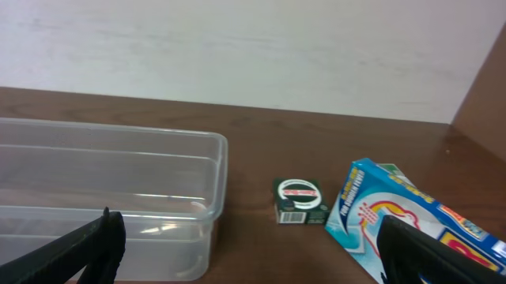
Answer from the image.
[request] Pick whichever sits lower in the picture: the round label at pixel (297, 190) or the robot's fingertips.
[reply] The robot's fingertips.
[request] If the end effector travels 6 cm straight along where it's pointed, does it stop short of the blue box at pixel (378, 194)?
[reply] Yep.
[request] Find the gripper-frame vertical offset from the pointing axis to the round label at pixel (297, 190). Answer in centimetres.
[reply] Down by 12.9 cm.
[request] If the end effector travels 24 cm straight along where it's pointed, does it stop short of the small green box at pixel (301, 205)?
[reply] Nope.
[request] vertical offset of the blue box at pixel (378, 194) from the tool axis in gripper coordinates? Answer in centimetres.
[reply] Down by 8.3 cm.
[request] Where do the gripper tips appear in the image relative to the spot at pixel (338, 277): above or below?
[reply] Above.
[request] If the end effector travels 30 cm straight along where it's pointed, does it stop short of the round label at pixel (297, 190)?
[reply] Nope.
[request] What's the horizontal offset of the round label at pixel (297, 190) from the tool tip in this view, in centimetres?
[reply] Right by 6.0 cm.
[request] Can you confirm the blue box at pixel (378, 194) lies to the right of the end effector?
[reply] Yep.
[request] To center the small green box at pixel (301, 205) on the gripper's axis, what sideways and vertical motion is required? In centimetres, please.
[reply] Right by 6.2 cm and down by 13.3 cm.
